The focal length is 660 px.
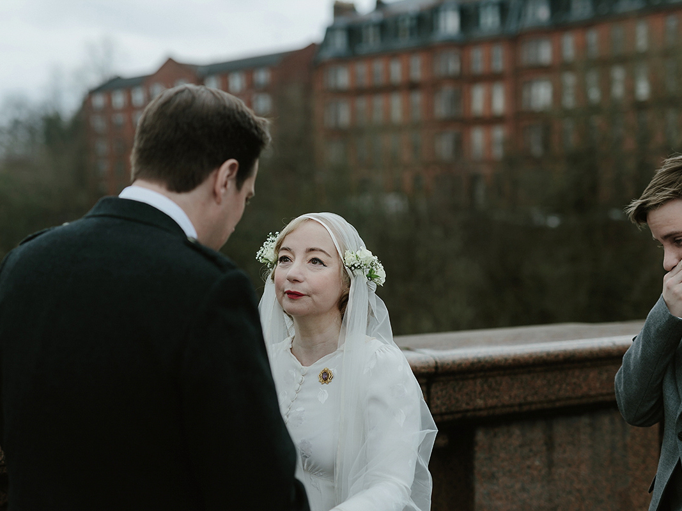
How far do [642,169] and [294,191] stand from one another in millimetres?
13978

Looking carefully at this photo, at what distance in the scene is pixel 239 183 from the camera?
1608 millimetres

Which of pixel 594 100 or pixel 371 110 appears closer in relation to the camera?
pixel 594 100

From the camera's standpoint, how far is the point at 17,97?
24.3 metres

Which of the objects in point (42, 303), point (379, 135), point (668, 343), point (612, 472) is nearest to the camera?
point (42, 303)

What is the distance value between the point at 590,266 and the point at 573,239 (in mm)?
1430

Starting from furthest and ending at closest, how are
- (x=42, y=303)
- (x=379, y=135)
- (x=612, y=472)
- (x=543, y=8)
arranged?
1. (x=543, y=8)
2. (x=379, y=135)
3. (x=612, y=472)
4. (x=42, y=303)

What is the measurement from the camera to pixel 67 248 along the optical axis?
1439mm

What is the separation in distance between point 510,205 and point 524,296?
585cm

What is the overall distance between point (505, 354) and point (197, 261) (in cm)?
228

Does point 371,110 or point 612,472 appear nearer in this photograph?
point 612,472

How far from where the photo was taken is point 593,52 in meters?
28.4

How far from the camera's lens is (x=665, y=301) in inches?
92.2

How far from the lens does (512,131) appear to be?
41716mm

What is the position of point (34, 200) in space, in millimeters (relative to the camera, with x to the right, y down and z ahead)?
(-11324, -2017, 24376)

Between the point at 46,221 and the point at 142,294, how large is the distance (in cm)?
2589

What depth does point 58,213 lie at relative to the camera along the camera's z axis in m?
25.6

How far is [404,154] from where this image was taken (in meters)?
35.5

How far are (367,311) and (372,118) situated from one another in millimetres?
33774

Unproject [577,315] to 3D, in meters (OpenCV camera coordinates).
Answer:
(8.30, 2.12, 23.33)

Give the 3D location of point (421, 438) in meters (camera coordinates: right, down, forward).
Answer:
(0.28, 0.64, 2.32)

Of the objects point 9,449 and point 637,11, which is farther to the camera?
point 637,11

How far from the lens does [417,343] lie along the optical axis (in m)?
4.22
